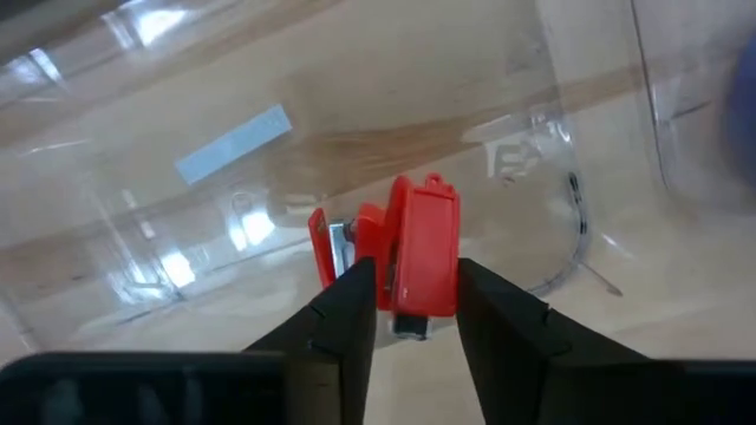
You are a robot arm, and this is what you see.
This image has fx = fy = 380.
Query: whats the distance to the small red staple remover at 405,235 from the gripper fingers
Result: around 1.8 centimetres
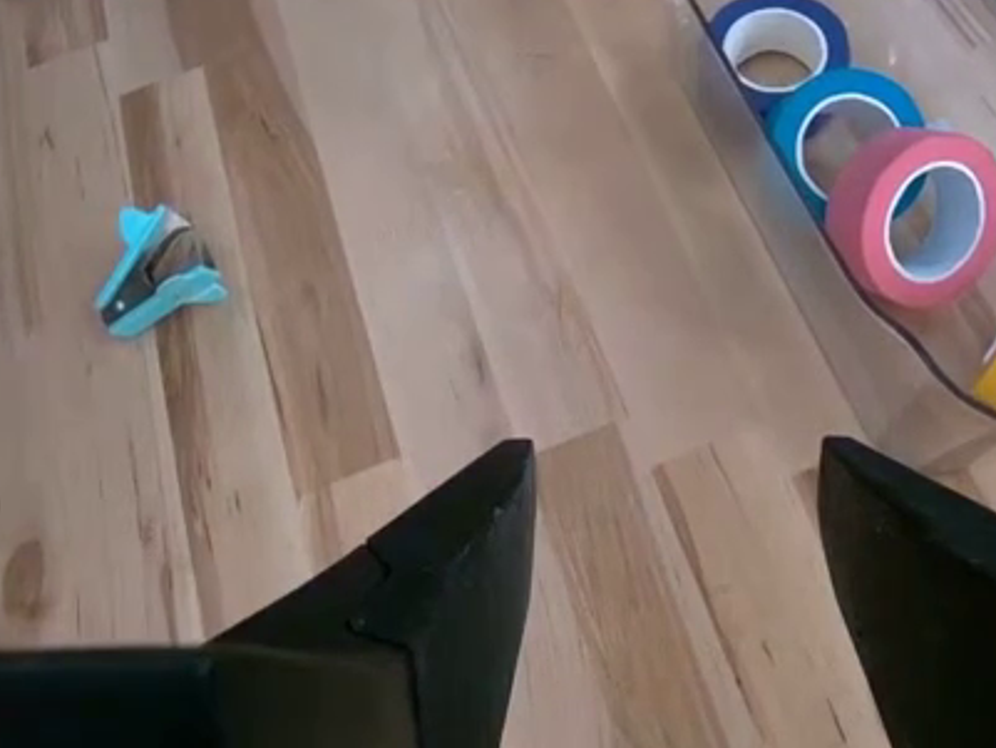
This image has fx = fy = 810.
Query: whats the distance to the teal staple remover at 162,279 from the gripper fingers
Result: around 31.0 centimetres
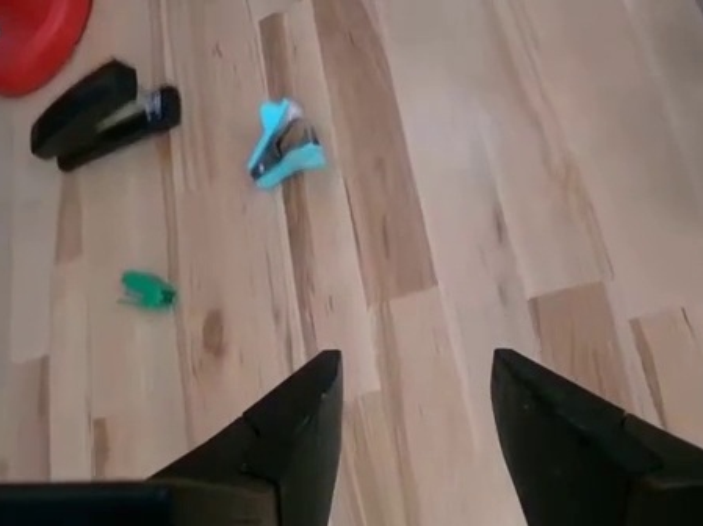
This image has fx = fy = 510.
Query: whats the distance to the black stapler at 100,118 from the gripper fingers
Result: around 36.3 centimetres
